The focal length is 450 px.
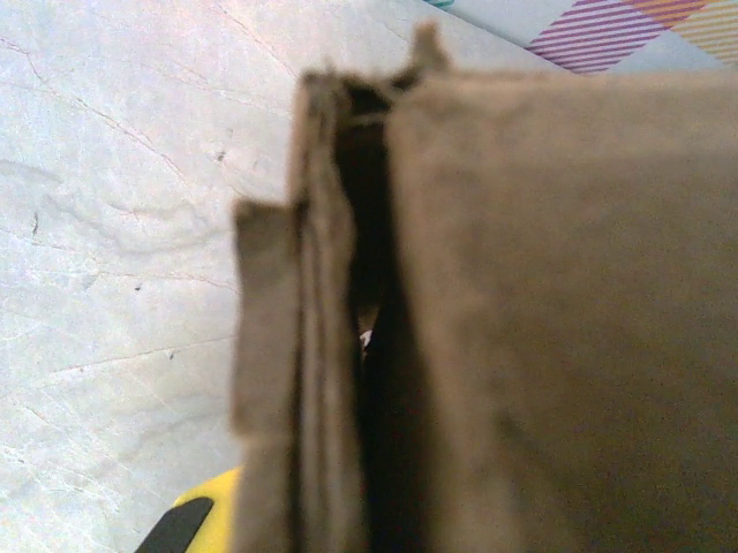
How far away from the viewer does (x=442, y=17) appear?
0.391m

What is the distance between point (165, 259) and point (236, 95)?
0.406ft

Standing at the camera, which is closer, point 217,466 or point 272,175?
point 217,466

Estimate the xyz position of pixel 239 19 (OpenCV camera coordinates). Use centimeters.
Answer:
(-8.7, -18.3, 31.7)

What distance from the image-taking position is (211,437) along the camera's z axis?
27.5cm

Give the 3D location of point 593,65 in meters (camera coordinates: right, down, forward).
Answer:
(0.228, -0.211, 0.444)

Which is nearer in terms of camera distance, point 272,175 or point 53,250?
point 53,250

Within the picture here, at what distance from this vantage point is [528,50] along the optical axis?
43.4cm

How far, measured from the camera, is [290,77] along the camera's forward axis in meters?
0.326

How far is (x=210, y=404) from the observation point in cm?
27.7

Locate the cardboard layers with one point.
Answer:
[554,323]

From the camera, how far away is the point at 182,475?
266mm

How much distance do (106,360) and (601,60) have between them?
1.614 ft

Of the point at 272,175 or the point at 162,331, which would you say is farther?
the point at 272,175

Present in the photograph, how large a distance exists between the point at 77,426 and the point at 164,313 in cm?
7.6

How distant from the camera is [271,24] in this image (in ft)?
1.070

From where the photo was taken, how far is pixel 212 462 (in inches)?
10.74

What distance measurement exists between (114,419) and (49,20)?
0.240 meters
